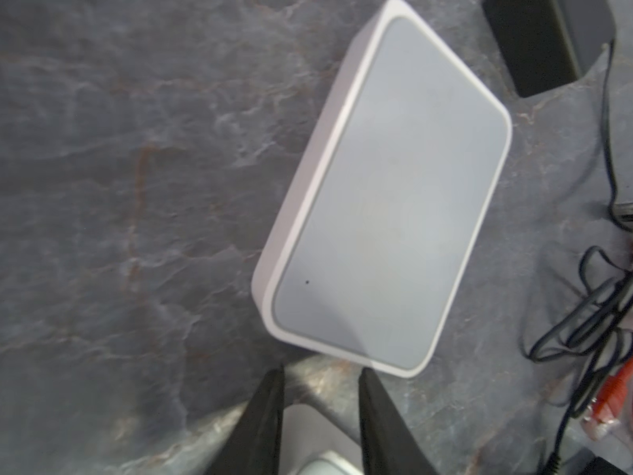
- depth at the surface at <435, 53>: 0.089 m
- the surface at <155, 27> camera range: 0.077 m
- the surface at <257, 422> camera range: 0.068 m
- the surface at <199, 167> camera distance: 0.085 m
